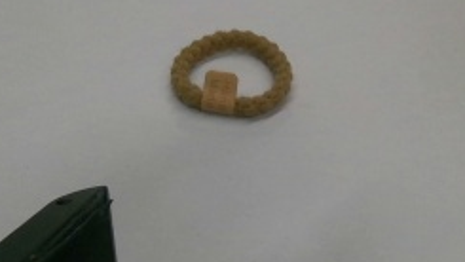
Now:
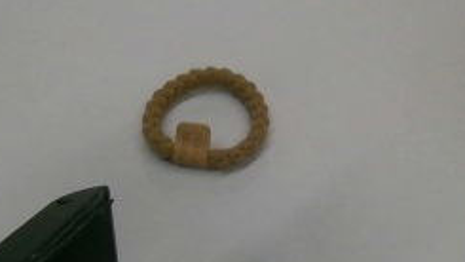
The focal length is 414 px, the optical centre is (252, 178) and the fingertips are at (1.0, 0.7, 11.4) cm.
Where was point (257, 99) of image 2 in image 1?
[280, 57]
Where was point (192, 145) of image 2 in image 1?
[220, 92]
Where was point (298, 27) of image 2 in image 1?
[317, 1]
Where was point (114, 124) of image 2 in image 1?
[142, 77]
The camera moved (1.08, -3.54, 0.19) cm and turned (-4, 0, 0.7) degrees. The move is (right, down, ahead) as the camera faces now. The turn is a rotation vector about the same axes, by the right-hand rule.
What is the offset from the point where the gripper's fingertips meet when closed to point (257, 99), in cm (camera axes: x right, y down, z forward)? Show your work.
Same point in image 1: (280, 57)
Lens distortion: small
With the camera's turn undone = (280, 57) rotated by (4, 0, -0.7) degrees = (279, 25)
Shift in y = 25 − 99 = -74 px
Pixels from centre = 25 − 178 = -153 px
Depth = (focal length × move down − pixels from centre × move ahead) / shift = (414 × (-3.54) − (-153) × 0.19) / (-74) = (-1465.56 − (-29.07)) / (-74) = -1436.49 / (-74) = 19.4 cm
Right of the camera = (x − centre x) × depth / focal length = (257 − 252) × 19.4 / 414 = 0.2 cm
Down from the camera = (y − centre y) × depth / focal length = (99 − 178) × 19.4 / 414 = -3.7 cm
From the fingertips = (right, down, depth) − fingertips = (0.2, -3.7, 19.4) − (1.0, 0.7, 11.4) = (-0.8, -4.4, 8.0) cm
Between the fingers? no
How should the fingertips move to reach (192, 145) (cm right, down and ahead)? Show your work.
Same point in image 1: (220, 92)
Lens distortion: small
With the camera's turn undone = (220, 92) rotated by (4, 0, -0.7) degrees = (218, 62)
Shift in y = 62 − 145 = -83 px
Pixels from centre = 62 − 178 = -116 px
Depth = (focal length × move down − pixels from centre × move ahead) / shift = (414 × (-3.54) − (-116) × 0.19) / (-83) = (-1465.56 − (-22.04)) / (-83) = -1443.52 / (-83) = 17.4 cm
Right of the camera = (x − centre x) × depth / focal length = (192 − 252) × 17.4 / 414 = -2.5 cm
Down from the camera = (y − centre y) × depth / focal length = (145 − 178) × 17.4 / 414 = -1.4 cm
From the fingertips = (right, down, depth) − fingertips = (-2.5, -1.4, 17.4) − (1.0, 0.7, 11.4) = (-3.5, -2.1, 6.0) cm
Between the fingers? no
